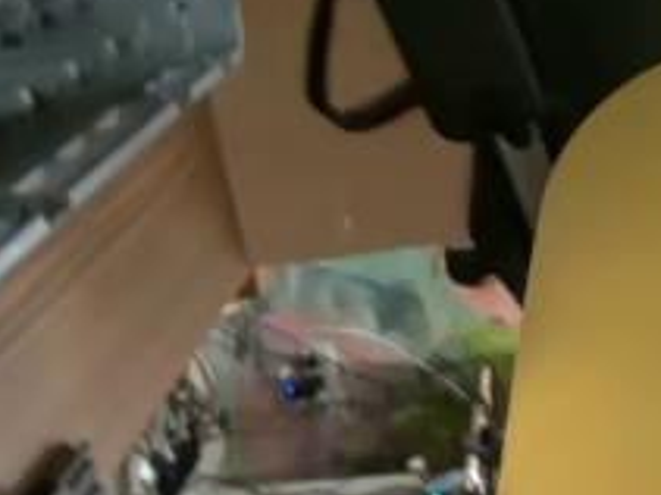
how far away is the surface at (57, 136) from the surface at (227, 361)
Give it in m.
2.523m.

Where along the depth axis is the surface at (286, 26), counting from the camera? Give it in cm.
90.9cm.

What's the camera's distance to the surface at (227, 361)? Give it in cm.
311.3cm.

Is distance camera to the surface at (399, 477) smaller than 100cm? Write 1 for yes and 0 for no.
0

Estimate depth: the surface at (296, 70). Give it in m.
0.931m.

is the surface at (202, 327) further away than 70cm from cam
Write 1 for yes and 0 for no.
1

